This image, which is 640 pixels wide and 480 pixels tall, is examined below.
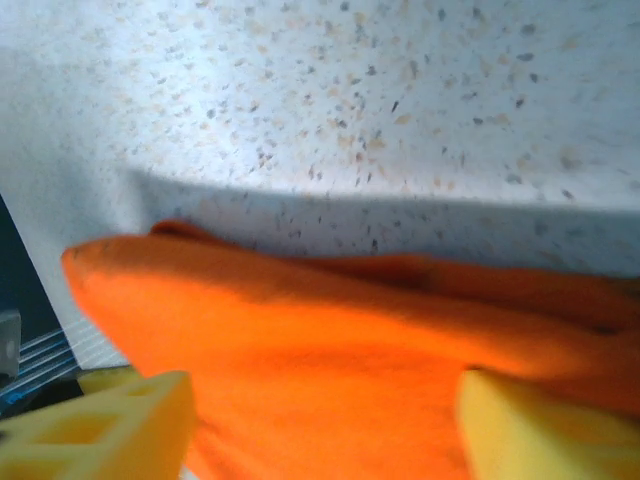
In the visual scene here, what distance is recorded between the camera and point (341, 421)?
12.9 centimetres

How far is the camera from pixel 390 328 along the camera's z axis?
9.7cm

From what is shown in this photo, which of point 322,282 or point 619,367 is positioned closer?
point 619,367

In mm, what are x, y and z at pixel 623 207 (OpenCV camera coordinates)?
(54, -7, 70)

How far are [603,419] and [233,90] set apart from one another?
12.7 centimetres

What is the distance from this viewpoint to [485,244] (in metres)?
0.09

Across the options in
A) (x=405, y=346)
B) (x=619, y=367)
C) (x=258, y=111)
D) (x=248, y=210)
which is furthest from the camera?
(x=248, y=210)

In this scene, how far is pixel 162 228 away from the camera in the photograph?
19.1cm

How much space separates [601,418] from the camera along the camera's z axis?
0.224 ft

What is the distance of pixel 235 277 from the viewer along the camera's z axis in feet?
0.43

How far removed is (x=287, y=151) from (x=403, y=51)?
48mm

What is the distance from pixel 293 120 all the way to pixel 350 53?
0.03m

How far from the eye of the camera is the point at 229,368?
0.15 metres

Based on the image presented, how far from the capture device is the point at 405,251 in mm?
105

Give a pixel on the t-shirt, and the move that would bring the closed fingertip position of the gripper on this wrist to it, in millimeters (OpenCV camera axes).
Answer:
(330, 331), offset (1, -10, 19)

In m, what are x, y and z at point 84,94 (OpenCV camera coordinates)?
(-0.126, -0.080, 0.207)

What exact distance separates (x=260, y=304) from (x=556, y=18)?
0.329 ft

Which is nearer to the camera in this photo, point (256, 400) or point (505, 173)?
point (505, 173)
